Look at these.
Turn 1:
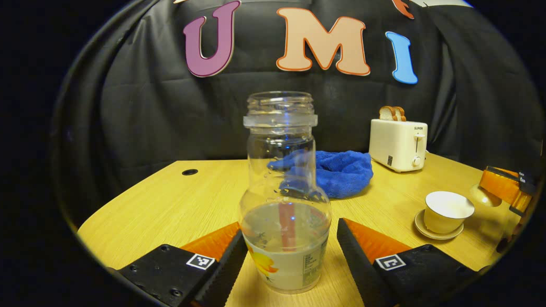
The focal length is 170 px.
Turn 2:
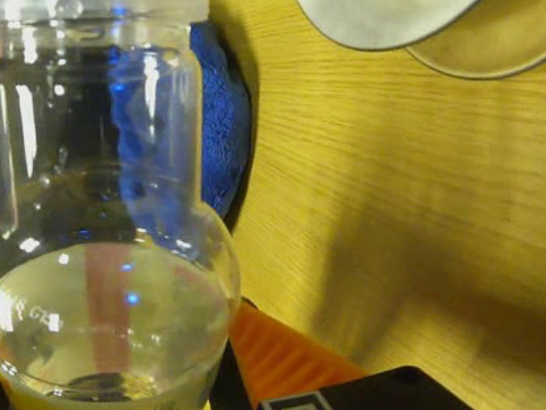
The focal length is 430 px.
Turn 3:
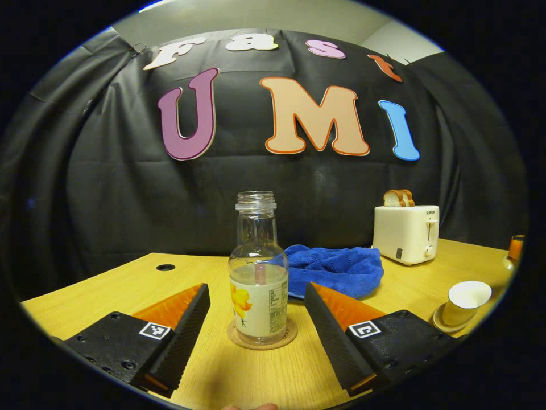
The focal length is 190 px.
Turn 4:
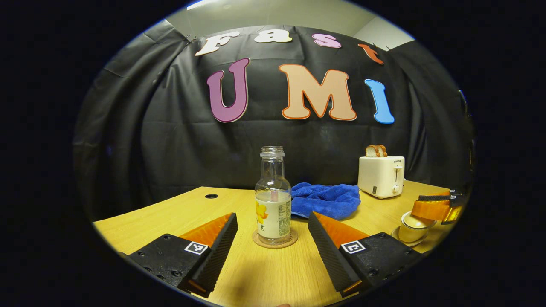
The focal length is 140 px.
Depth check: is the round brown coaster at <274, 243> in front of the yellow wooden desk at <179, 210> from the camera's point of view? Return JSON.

{"result": true}

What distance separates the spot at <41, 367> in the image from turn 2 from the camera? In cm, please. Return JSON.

{"result_cm": 7.7}

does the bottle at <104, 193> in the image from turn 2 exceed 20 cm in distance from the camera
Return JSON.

{"result": false}

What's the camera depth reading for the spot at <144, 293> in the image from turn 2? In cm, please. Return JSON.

{"result_cm": 8.2}

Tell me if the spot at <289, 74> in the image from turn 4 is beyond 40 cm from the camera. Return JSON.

{"result": true}

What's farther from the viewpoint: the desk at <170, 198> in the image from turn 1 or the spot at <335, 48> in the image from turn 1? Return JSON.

{"result": "spot at <335, 48> in the image from turn 1"}

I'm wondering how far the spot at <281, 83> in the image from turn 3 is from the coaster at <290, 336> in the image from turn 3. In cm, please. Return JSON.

{"result_cm": 71.7}

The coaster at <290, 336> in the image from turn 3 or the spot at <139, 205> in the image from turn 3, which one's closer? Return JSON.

{"result": "coaster at <290, 336> in the image from turn 3"}

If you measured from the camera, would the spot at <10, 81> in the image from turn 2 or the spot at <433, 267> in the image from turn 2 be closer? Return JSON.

{"result": "spot at <10, 81> in the image from turn 2"}

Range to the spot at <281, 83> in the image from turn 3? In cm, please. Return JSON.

{"result_cm": 48.8}

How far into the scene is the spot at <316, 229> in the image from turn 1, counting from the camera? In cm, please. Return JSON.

{"result_cm": 8.8}

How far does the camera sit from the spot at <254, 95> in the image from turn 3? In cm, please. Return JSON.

{"result_cm": 48.4}

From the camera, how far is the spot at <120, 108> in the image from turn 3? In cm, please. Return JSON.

{"result_cm": 41.0}

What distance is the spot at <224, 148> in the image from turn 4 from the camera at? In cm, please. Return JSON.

{"result_cm": 55.9}

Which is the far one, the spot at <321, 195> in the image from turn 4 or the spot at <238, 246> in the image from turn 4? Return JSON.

{"result": "spot at <321, 195> in the image from turn 4"}

